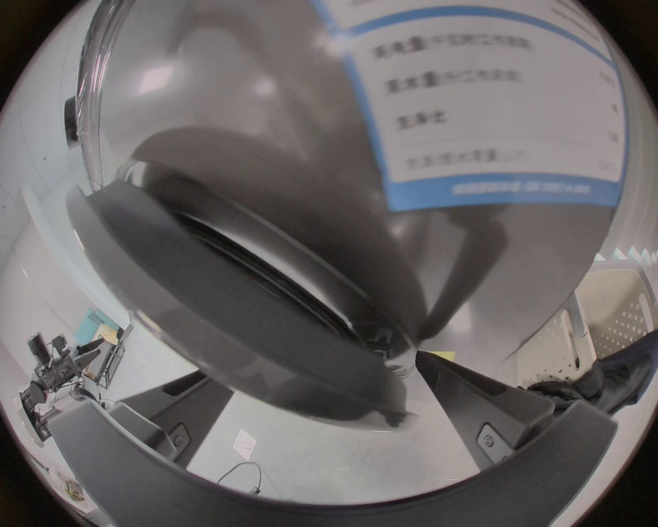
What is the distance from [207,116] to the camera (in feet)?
0.117

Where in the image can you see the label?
[494, 104]

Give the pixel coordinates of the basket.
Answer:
(610, 308)
